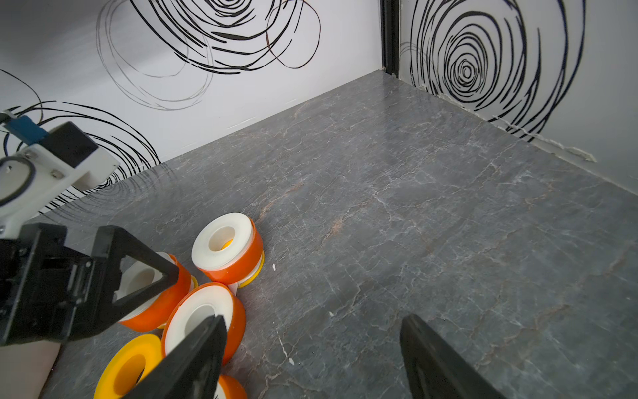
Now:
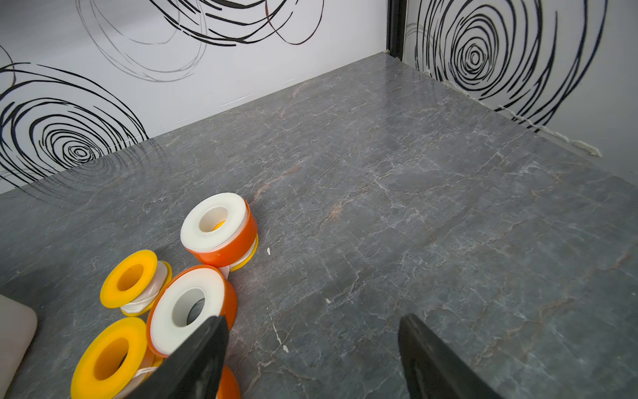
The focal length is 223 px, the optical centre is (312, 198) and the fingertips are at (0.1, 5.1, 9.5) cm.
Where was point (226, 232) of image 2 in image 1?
[234, 250]
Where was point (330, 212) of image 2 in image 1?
[332, 228]
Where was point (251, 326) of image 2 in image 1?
[258, 340]
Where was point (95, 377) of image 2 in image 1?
[115, 392]
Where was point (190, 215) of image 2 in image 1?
[201, 235]
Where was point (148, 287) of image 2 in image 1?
[162, 305]
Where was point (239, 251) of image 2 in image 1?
[246, 268]
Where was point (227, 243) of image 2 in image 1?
[235, 260]
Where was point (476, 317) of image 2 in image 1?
[473, 325]
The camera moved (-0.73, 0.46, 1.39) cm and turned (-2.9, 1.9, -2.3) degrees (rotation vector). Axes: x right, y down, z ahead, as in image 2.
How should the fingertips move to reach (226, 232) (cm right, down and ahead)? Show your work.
Same point in image 1: (234, 250)
Lens distortion: small
Without the rotation = (234, 250) rotated by (2.9, -1.9, 2.3) degrees = (225, 235)
Parallax in y = 235 - 232 = 3 px, too small to triangulate
Depth ~ 21.1 cm
Right of the camera ~ -8.1 cm
Down from the camera ~ 3.0 cm
Offset = (right, down, depth) - fingertips = (-8.1, 3.0, 21.1) - (0.1, 5.1, 9.5) = (-8.2, -2.1, 11.6) cm
If I closed now, would that point be between the fingertips? no
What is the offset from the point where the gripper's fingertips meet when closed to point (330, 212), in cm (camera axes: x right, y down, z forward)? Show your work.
Same point in image 1: (332, 228)
Lens distortion: small
Without the rotation = (332, 228) rotated by (2.9, -1.9, 2.3) degrees = (323, 217)
Parallax in x = 323 - 330 = -7 px, too small to triangulate
Depth ~ 25.7 cm
Right of the camera = (x - centre x) * depth / focal length = (330 - 312) * 25.7 / 223 = 2.1 cm
Down from the camera = (y - centre y) * depth / focal length = (212 - 198) * 25.7 / 223 = 1.6 cm
Offset = (right, down, depth) - fingertips = (2.1, 1.6, 25.7) - (0.1, 5.1, 9.5) = (2.0, -3.5, 16.2) cm
If I closed now, would that point be between the fingertips? no
